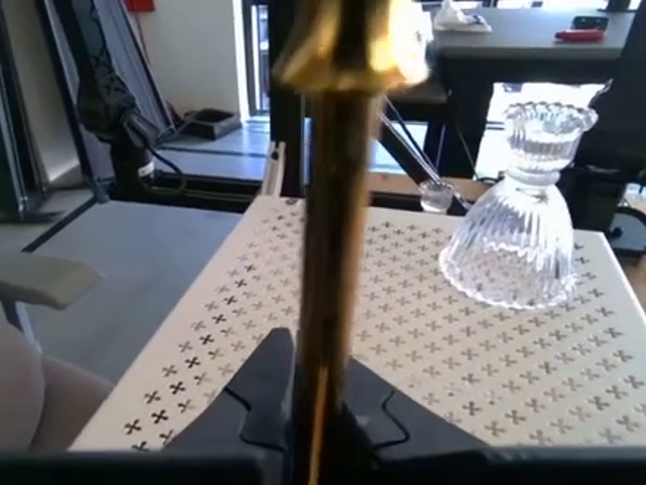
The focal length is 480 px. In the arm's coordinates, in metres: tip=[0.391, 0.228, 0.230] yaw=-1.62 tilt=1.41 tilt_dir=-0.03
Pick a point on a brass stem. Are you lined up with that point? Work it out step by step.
Brass stem: at (335, 221)
Going straight down, the gripper lands: below the picture
Offset right in the picture ≈ 0.003 m
Offset up in the picture ≈ -0.027 m, ignoring height (the point only appears above the landing spot because of the viewpoint)
Picture right, in the arm's axes = (cos(yaw), sin(yaw)) = (cos(-1.62), sin(-1.62)) = (-0.049, -0.999)
Picture up, in the arm's axes = (-sin(yaw), cos(yaw)) = (0.999, -0.049)
Move = offset right * picture right + offset up * picture up = 0.003 * (-0.049, -0.999) + (-0.027) * (0.999, -0.049) = (-0.027, -0.002) m
New position = tip + move = (0.391, 0.228) + (-0.027, -0.002) = (0.364, 0.226) m
Distance to move = sqrt((-0.027)^2 + (-0.002)^2) = 0.027 m
Lined up (within 0.02 m)? 0.027 >= 0.02, so no
